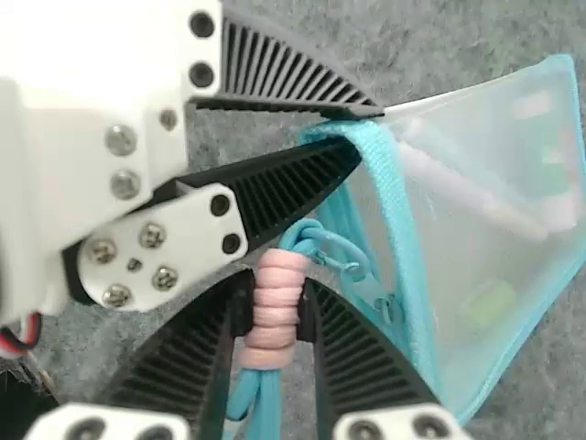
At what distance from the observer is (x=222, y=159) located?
0.251 meters

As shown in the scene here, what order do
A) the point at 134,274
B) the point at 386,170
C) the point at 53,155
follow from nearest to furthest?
the point at 53,155, the point at 134,274, the point at 386,170

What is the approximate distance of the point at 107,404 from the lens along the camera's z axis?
0.256 feet

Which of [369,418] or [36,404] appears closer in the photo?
[369,418]

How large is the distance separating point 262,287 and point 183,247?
0.113 ft

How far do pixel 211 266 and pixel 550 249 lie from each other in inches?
10.14

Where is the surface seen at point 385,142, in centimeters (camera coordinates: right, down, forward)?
(3.2, -2.9, 15.4)

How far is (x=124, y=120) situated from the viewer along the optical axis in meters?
0.080

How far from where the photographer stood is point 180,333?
0.102 meters

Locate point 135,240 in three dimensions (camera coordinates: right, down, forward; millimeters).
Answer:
(-37, 5, 93)

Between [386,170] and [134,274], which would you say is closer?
[134,274]

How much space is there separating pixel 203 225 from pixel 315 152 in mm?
58

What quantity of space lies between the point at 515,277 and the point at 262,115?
0.642ft

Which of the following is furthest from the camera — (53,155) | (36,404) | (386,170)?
(36,404)

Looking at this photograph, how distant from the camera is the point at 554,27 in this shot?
27.6 centimetres

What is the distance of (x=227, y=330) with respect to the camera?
10.8 cm

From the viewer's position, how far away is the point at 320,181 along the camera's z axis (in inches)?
5.90

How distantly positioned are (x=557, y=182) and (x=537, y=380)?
134 mm

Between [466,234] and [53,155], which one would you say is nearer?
[53,155]

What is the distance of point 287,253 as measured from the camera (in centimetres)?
13.2

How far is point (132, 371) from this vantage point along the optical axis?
87mm

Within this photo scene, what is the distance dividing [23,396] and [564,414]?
1.127 ft

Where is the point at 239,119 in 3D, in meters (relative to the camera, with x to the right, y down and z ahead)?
(-0.038, -0.061, 0.252)
